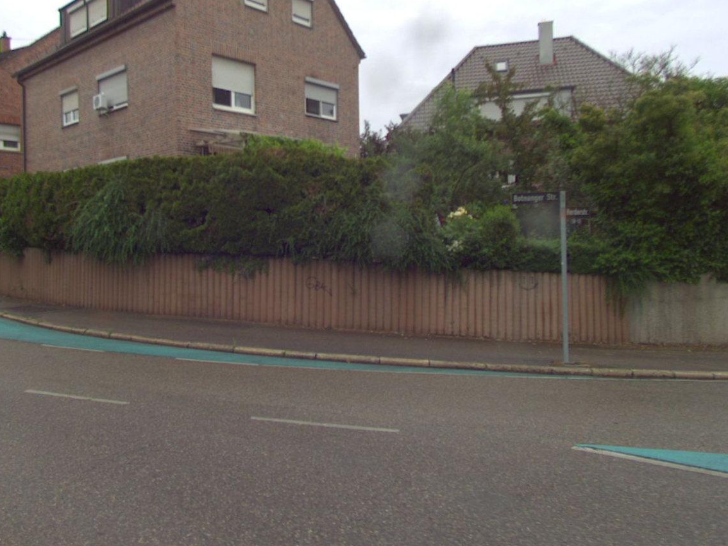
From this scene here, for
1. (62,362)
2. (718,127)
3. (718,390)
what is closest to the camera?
(62,362)

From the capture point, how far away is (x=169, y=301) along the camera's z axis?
52.2 ft

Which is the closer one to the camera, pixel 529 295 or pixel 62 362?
pixel 62 362

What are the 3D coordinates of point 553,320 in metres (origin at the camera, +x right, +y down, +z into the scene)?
(4.27, 1.05, 15.56)

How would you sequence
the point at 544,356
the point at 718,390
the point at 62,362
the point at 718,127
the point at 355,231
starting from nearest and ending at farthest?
the point at 62,362, the point at 718,390, the point at 544,356, the point at 355,231, the point at 718,127

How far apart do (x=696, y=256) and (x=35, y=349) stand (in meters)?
14.7

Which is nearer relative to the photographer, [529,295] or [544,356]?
[544,356]

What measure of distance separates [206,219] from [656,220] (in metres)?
10.4

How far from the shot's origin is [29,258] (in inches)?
736

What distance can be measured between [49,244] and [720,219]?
1717 centimetres

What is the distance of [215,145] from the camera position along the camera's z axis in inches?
705

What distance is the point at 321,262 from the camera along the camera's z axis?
1513cm

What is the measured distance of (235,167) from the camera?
1483 centimetres

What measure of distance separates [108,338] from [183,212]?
3858mm

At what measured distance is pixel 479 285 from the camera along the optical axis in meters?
15.3

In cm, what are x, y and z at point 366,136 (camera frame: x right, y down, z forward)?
(5, -520, 2534)

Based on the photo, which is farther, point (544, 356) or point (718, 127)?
point (718, 127)

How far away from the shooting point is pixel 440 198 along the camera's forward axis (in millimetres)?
17008

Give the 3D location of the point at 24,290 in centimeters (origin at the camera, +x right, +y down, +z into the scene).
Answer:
(-1060, 55, 1881)

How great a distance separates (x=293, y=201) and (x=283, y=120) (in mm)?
7558

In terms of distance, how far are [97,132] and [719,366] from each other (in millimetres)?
18457

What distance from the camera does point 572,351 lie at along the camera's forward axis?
1391cm

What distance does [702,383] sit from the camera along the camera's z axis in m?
10.6
